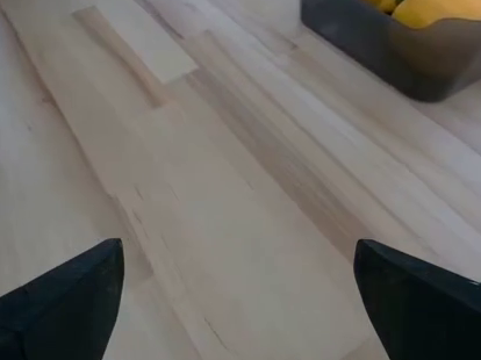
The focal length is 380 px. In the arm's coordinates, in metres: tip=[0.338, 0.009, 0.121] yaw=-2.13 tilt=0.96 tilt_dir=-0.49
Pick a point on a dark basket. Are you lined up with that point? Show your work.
Dark basket: at (409, 57)
Where the gripper would land if it went straight down: (248, 351)
Offset right in the image ≈ 0.144 m
Offset up in the image ≈ 0.215 m
Image right, in the arm's axes = (cos(yaw), sin(yaw)) = (cos(-2.13), sin(-2.13)) = (-0.531, -0.848)
Image up, in the arm's axes = (-sin(yaw), cos(yaw)) = (0.848, -0.531)
Move = offset right × image right + offset up × image up = 0.144 × (-0.531, -0.848) + 0.215 × (0.848, -0.531) = (0.106, -0.236) m
Goal = tip + move = (0.338, 0.009) + (0.106, -0.236) = (0.444, -0.227) m
Distance to move = √(0.106² + (-0.236)²) = 0.259 m
Lined up (within 0.02 m)? 0.259 ≥ 0.02, so no
